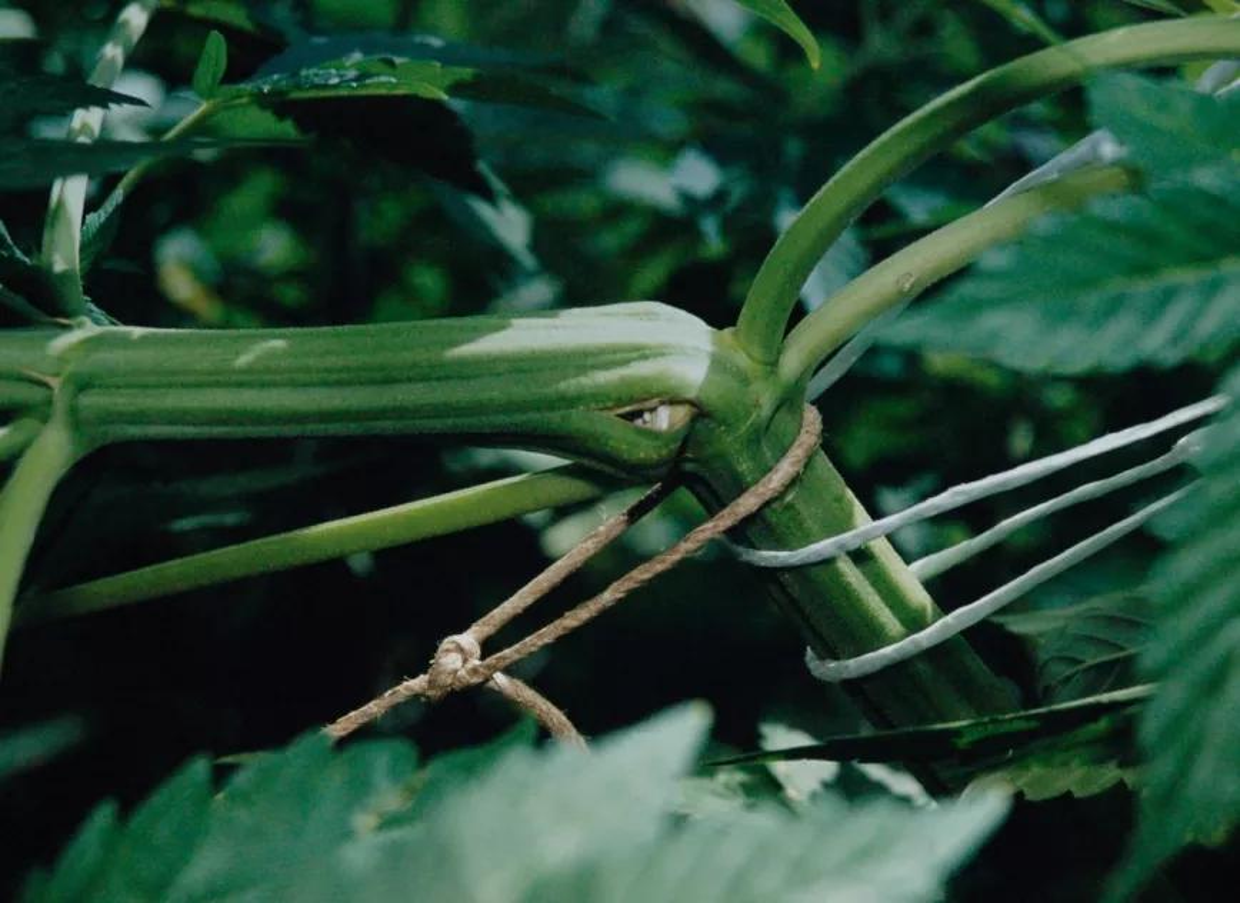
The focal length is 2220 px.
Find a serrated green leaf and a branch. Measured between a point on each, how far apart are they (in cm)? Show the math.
Serrated green leaf: pixel (957, 737), depth ≈ 32.1 cm
Branch: pixel (326, 543), depth ≈ 34.7 cm
Offset across the image ≈ 9.9 cm
Depth offset = 34.7 - 32.1 = 2.6 cm
Distance = √(offset across the image² + depth offset²) = √(9.9² + 2.6²) = 10.2 cm
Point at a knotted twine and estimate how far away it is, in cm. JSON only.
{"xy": [490, 670], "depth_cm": 36.0}
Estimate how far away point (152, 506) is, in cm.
45.6
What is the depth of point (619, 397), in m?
0.330
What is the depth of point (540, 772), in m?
0.247
